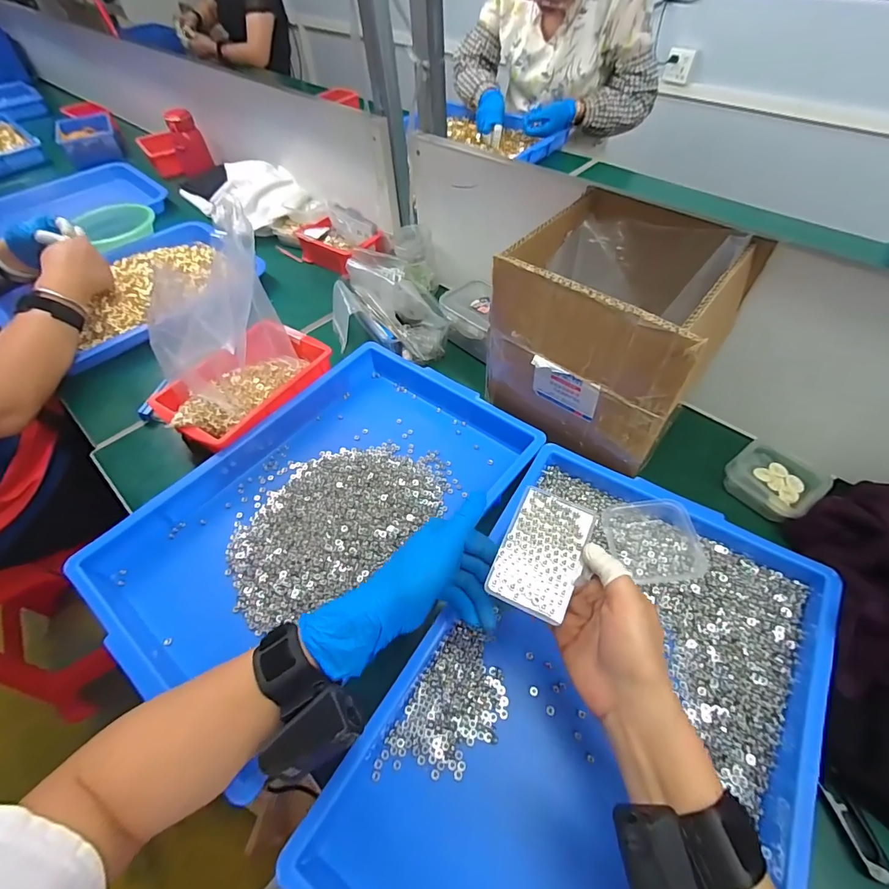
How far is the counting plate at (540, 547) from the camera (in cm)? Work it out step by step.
Endpoints: (567, 502), (519, 609)
Real size ≈ 9.1 cm
Size in pixels = √((567 − 519)² + (609 − 502)²) = 117 px
Focal length ≈ 430 px
Distance = focal length × real size ÷ size in pixels = 430 × 9.1 ÷ 117 = 33.4 cm
